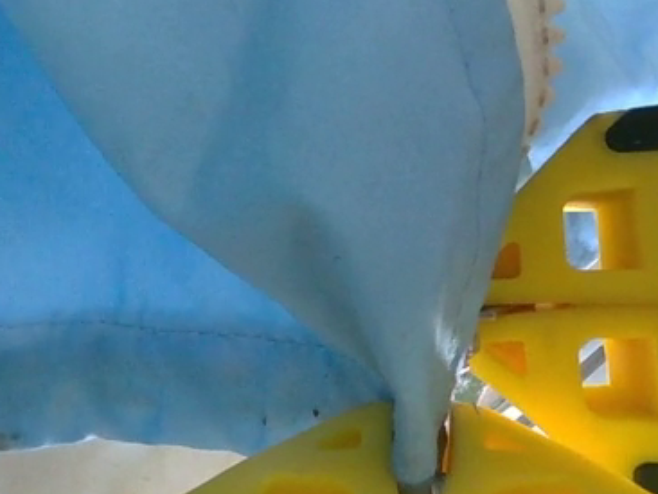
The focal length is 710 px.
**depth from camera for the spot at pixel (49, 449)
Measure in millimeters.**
161 mm

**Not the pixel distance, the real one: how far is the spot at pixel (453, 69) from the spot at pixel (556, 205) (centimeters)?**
2.8 cm

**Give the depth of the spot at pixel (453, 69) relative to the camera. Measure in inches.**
3.1 in

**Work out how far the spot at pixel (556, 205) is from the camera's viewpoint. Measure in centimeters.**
9.6 cm

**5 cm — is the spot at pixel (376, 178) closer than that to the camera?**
no

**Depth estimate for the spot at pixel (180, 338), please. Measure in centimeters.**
15.6 cm

